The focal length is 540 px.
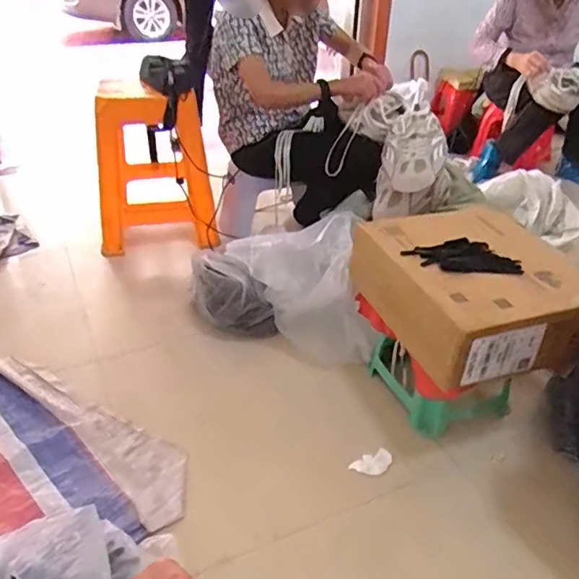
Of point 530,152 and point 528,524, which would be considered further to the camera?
point 530,152

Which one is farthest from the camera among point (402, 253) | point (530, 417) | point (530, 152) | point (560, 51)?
point (530, 152)

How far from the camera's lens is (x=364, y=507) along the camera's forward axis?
1.012 metres

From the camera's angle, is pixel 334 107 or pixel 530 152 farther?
pixel 530 152

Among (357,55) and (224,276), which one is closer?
(224,276)

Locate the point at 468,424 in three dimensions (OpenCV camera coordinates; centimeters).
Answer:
(38.5, 29.2, 117.3)

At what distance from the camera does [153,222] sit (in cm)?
179.9

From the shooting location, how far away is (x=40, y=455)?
1.116m

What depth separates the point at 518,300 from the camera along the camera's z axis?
3.090ft

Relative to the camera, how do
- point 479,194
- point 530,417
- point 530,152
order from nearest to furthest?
point 530,417 → point 479,194 → point 530,152

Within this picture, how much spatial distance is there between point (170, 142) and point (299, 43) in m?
0.595

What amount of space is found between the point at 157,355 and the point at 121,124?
2.709 ft

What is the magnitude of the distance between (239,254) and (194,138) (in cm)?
53.3

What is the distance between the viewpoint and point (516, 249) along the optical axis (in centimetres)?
110.9

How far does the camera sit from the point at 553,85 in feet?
6.808

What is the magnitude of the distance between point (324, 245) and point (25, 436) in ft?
2.503

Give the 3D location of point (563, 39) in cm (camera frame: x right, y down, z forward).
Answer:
(112.0, -102.2, 222.4)

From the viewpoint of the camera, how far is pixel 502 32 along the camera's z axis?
89.23 inches

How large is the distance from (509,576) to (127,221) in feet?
4.725

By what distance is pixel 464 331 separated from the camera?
34.54 inches

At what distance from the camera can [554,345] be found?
0.985m

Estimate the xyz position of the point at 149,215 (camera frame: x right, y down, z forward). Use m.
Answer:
(-0.460, -0.244, 1.793)

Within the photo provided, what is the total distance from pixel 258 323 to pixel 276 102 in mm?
701
